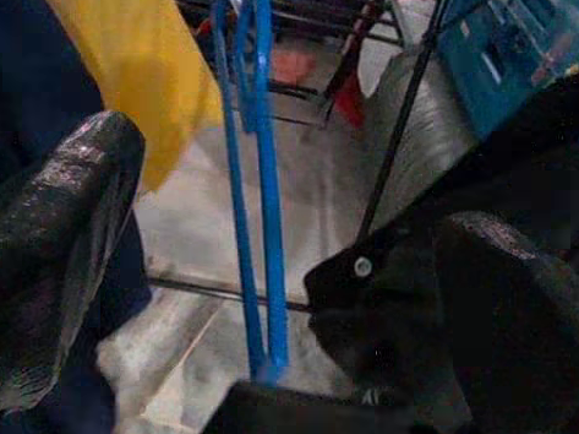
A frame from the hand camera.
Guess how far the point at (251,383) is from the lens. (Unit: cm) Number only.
4.9
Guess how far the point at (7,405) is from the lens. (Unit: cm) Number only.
6.5
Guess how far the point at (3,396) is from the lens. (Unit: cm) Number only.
6.3
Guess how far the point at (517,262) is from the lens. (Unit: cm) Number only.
8.1
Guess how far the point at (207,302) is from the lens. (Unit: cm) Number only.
97.5
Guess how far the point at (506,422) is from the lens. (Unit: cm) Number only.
7.8
